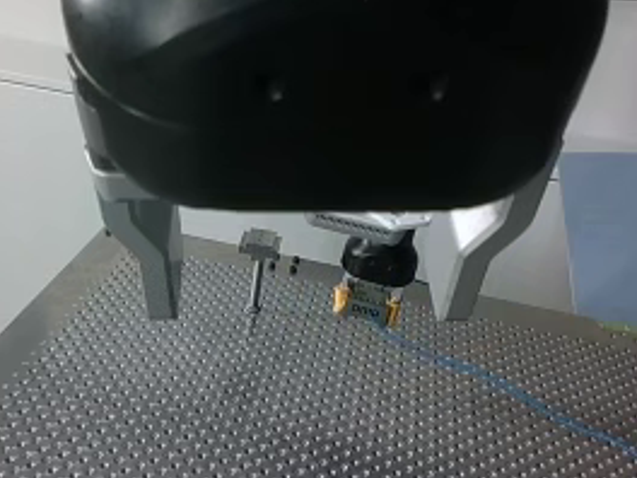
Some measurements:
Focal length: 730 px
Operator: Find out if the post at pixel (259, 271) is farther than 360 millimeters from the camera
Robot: yes
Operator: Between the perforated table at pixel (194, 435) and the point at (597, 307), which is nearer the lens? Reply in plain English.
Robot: Between the perforated table at pixel (194, 435) and the point at (597, 307), the nearer to the camera turns out to be the perforated table at pixel (194, 435).
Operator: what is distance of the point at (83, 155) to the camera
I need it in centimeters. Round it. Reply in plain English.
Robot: The point at (83, 155) is at a depth of 153 centimeters.
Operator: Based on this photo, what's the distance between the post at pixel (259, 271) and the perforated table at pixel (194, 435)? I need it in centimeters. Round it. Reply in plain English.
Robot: Measured in 3D, the distance from the post at pixel (259, 271) to the perforated table at pixel (194, 435) is 25 centimeters.
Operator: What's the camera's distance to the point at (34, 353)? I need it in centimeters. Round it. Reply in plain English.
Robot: The point at (34, 353) sits 76 centimeters from the camera.
